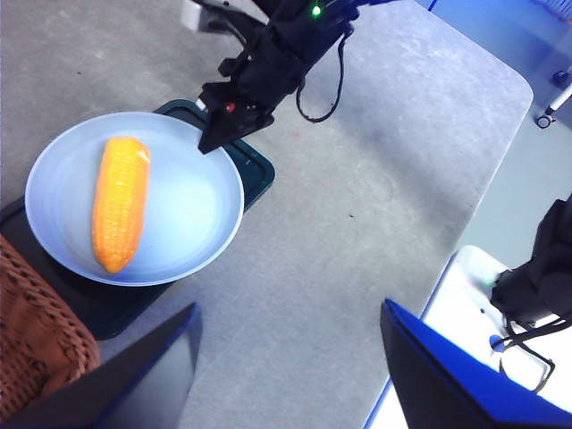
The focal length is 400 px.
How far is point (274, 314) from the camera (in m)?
0.415
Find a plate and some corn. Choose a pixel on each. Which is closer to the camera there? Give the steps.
Plate: at (210, 224), depth: about 44.0 cm
Corn: at (121, 202), depth: about 38.4 cm
Comparison: 38.4 < 44.0
Closer: corn
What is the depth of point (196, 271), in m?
0.416
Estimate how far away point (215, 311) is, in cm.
40.1
